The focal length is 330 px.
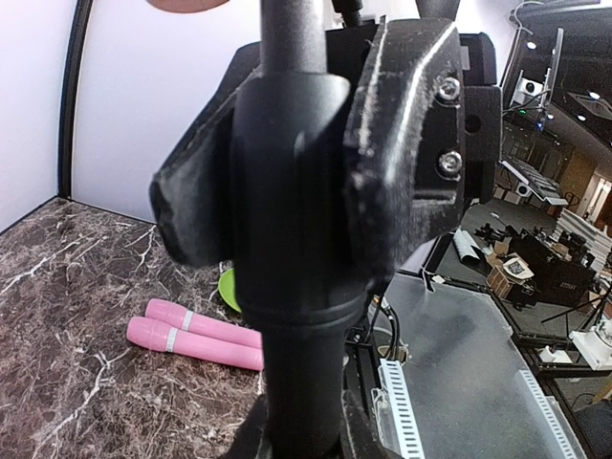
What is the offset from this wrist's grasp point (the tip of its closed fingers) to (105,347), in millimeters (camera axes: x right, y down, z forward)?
(-277, 112, 301)

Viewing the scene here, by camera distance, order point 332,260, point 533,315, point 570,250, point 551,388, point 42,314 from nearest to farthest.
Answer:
point 332,260 → point 42,314 → point 551,388 → point 533,315 → point 570,250

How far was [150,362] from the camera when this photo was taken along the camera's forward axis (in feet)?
1.318

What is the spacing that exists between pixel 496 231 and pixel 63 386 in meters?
4.330

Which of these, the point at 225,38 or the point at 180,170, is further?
the point at 225,38

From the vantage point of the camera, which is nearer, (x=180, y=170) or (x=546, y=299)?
(x=180, y=170)

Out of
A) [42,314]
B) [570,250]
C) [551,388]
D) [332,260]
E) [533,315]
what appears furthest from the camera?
[570,250]

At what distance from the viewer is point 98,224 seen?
25.40 inches

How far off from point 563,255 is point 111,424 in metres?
3.845

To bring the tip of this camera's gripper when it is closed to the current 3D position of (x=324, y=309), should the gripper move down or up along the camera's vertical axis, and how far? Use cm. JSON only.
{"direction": "up", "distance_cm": 4.1}

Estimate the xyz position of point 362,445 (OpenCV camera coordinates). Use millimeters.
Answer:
(14, 47, 61)

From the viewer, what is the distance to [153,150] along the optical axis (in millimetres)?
718

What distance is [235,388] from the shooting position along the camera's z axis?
1.354 ft

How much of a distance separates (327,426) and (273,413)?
0.012 m

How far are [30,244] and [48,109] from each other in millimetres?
329

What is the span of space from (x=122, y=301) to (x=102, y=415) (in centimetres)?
21.4

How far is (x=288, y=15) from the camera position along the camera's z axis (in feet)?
0.149

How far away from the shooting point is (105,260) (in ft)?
1.817

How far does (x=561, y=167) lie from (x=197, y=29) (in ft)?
16.498

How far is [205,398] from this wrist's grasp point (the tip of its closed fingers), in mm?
358

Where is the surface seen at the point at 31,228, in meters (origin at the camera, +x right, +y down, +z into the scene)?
(-0.575, -0.007, 0.545)

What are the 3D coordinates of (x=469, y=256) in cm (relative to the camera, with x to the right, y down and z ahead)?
(182.7, 27.1, 315.7)

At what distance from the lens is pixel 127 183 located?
0.752m

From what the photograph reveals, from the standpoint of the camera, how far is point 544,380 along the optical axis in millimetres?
566

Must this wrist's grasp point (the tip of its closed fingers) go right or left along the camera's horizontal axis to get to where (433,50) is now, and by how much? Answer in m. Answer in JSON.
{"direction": "right", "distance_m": 0.026}

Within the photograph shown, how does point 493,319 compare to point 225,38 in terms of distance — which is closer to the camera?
point 225,38

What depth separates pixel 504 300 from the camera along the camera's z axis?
104.31 inches
